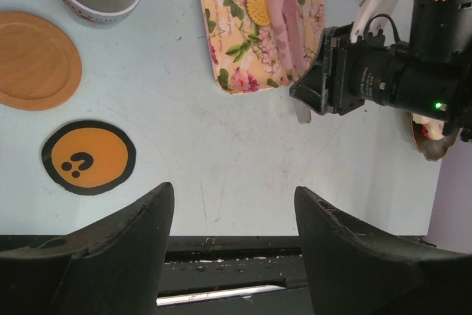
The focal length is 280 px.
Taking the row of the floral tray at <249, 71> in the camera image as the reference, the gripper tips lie below it.
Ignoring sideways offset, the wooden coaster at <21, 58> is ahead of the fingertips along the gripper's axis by 6.2 inches.
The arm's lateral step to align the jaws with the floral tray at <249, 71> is 0.8 inches to the right.
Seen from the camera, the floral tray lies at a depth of 15.7 inches.
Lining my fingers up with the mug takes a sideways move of 4.2 inches to the left.
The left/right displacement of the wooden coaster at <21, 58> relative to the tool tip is 7.8 inches to the left.
